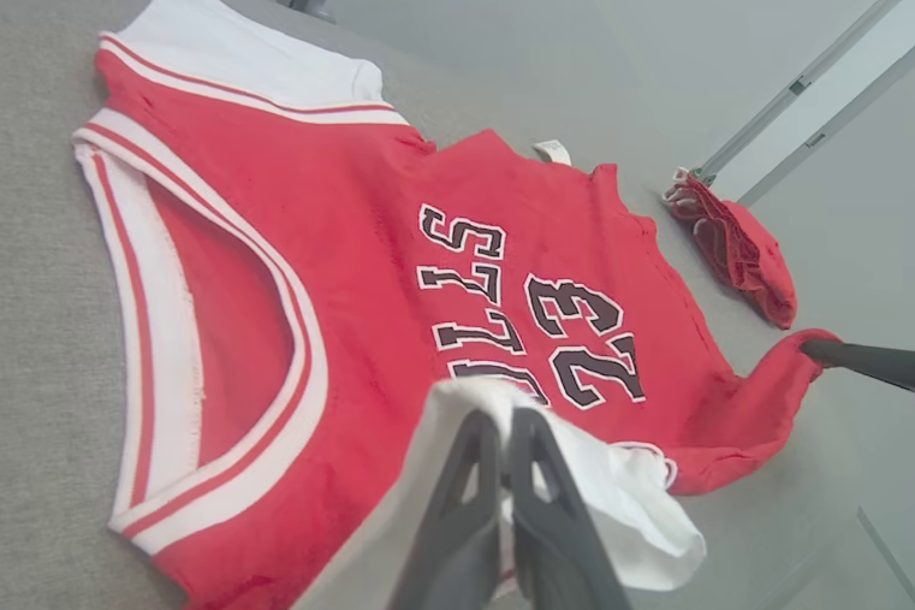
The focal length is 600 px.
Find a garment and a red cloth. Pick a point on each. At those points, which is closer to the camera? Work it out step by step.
Garment: at (352, 262), depth ≈ 27.2 cm
Red cloth: at (737, 244), depth ≈ 56.9 cm
Comparison: 27.2 < 56.9
Answer: garment
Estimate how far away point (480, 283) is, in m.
0.322
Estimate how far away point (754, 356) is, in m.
0.550
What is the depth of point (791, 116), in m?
1.203
